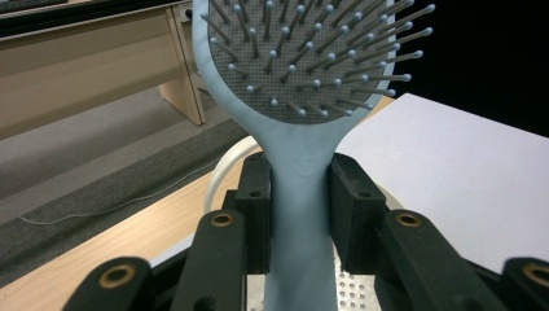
Query: What's the range from the camera to the brush handle seen at 301,214?
Result: 93 mm.
Query: How far away does the surface at 336,207 sit from the point where this was shot?
Result: 90 mm.
Query: Tell me the distance from the viewpoint to the surface at 501,185.
Result: 349 mm.
Query: What's the distance between the brush handle seen at 301,214 and the surface at 352,219?
Result: 21 mm.
Query: Depth to the surface at 273,180, please.
Result: 95 mm.
Query: depth of the surface at 346,239
Result: 81 mm.
Query: What's the range from the camera to the surface at 11,123?
Result: 1158 mm.
